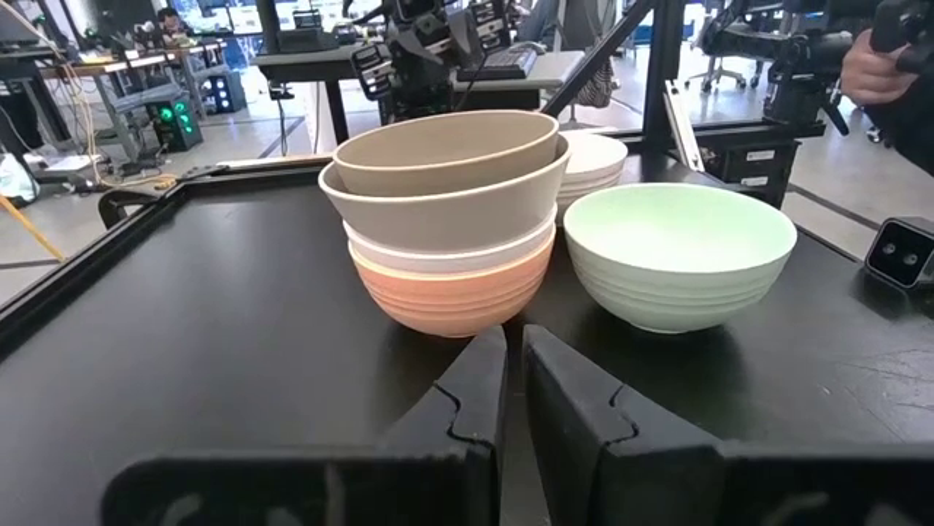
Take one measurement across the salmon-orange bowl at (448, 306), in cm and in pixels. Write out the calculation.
True size: about 11.3 cm
Edges: (369, 293), (540, 282)
Size in the image = sqrt((540 - 369)^2 + (293 - 282)^2) = 171 px
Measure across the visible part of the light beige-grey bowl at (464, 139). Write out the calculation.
True size: about 13.2 cm
Edges: (338, 168), (556, 137)
Size in the image = sqrt((556 - 338)^2 + (168 - 137)^2) = 220 px
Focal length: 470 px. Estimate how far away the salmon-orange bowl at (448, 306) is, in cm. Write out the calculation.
Depth = focal length * true size / size in the image = 470 * 11.3 / 171 = 31.1 cm
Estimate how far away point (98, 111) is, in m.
4.302
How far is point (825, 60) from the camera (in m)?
0.695
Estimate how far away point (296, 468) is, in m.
0.035
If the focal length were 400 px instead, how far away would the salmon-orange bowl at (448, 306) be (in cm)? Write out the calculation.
Depth = focal length * true size / size in the image = 400 * 11.3 / 171 = 26.4 cm
